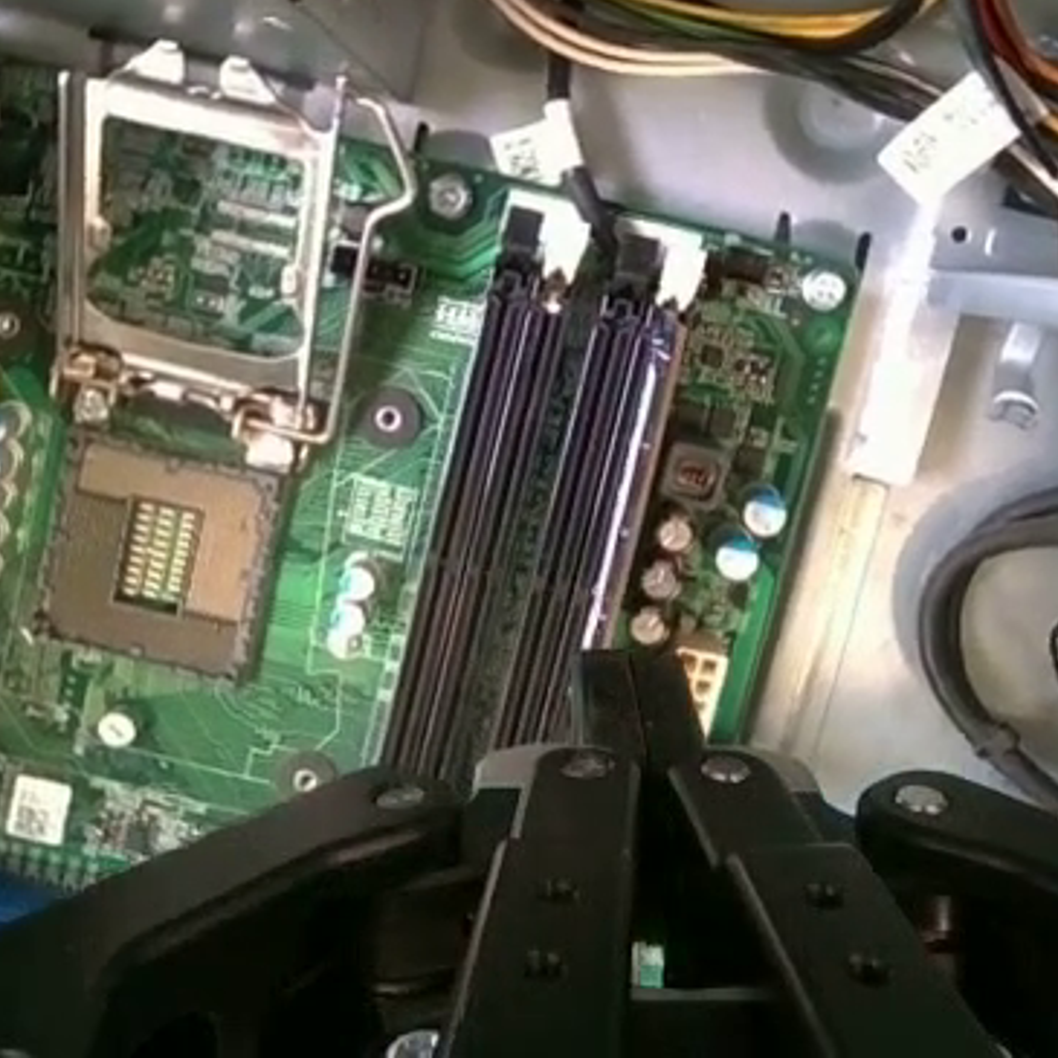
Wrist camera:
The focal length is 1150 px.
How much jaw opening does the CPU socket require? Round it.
The CPU socket: about 4 centimetres.

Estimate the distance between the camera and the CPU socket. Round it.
Its depth is about 22 centimetres.

